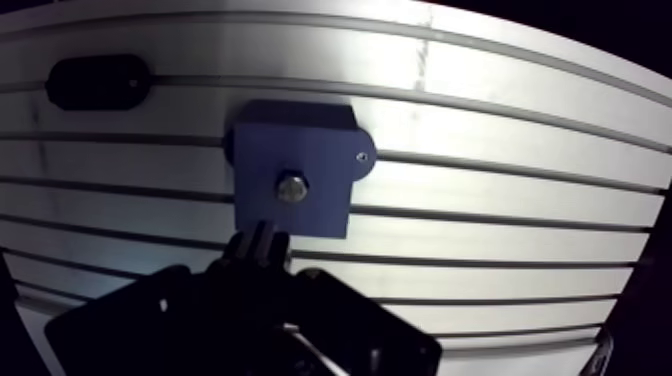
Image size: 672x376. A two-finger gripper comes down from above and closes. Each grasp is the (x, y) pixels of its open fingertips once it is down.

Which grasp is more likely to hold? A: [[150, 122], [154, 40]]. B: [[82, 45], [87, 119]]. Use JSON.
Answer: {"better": "B", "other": "slips"}

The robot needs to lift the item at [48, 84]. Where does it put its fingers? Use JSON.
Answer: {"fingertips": [[96, 42], [99, 120]]}

